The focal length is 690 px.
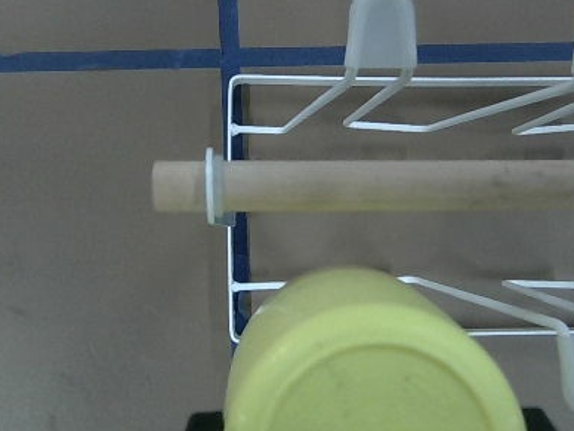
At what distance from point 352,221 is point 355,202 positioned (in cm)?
17.6

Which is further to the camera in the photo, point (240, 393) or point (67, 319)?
point (67, 319)

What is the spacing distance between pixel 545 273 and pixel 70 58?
0.268 meters

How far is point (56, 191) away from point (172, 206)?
19.4 centimetres

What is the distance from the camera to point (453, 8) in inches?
14.11

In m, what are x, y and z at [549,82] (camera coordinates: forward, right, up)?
(0.356, 0.138, 0.070)

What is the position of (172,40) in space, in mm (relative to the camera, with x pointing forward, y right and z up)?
(354, -59, 90)

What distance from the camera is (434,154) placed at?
0.355 metres

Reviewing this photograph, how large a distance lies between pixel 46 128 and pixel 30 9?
0.062 meters

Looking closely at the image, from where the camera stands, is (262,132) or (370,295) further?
(262,132)

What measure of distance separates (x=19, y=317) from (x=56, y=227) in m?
0.048

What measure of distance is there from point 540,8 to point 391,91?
0.554 feet

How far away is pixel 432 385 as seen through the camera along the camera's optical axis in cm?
14.0

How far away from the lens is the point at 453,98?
35.6 cm

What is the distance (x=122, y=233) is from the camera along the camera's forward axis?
350 mm

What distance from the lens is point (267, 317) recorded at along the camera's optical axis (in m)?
0.166

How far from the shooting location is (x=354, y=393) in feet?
0.460

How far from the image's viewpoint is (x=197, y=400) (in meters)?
0.348

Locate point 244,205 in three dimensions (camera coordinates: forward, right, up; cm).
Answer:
(17.7, -1.1, 0.3)

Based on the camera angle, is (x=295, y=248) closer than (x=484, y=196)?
No

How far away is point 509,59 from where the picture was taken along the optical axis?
0.358m

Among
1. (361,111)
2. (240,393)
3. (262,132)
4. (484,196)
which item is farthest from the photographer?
(262,132)

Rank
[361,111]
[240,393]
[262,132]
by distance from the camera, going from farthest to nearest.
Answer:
[262,132]
[361,111]
[240,393]
